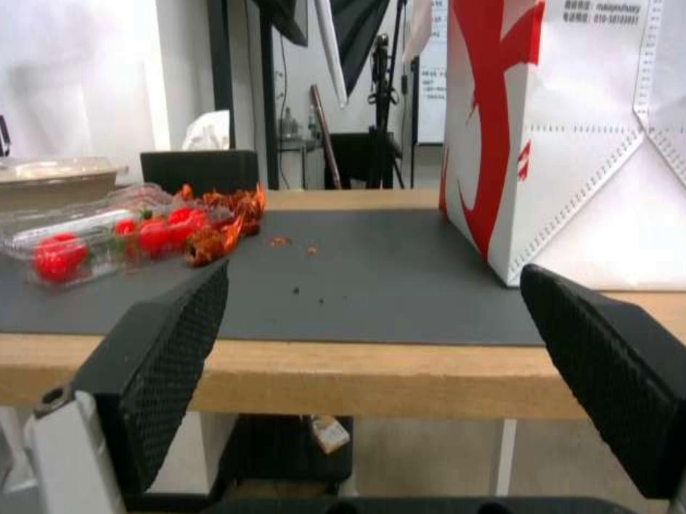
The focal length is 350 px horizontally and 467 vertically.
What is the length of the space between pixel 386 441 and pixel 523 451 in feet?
1.63

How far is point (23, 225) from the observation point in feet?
1.40

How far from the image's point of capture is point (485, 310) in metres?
0.26

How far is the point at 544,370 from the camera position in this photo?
0.20 meters

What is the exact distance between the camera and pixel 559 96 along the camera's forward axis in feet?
0.86

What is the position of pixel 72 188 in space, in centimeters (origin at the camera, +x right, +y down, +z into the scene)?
(-39.4, -7.5, 51.2)

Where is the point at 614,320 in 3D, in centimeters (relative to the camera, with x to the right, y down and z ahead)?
(6.5, 1.1, 8.4)

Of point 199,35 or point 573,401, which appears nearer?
point 573,401

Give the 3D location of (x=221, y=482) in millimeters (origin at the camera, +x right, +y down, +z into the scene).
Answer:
(-389, 541, 1123)

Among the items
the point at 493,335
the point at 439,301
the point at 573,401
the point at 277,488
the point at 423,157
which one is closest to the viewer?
the point at 573,401

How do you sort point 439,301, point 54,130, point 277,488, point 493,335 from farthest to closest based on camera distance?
1. point 277,488
2. point 54,130
3. point 439,301
4. point 493,335

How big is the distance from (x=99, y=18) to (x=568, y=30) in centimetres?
95.5

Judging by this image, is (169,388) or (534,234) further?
(534,234)

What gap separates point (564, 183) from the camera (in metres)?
0.27

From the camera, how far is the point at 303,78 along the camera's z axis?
2.74 m

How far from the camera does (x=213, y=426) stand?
1120 millimetres

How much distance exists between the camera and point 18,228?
0.42m

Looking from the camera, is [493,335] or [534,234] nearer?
[493,335]

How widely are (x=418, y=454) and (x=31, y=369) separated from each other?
1.24m

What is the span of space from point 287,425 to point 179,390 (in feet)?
4.17

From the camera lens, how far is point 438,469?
1.21 m

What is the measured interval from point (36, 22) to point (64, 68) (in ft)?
0.30

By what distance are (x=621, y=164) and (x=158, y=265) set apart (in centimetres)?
42.6
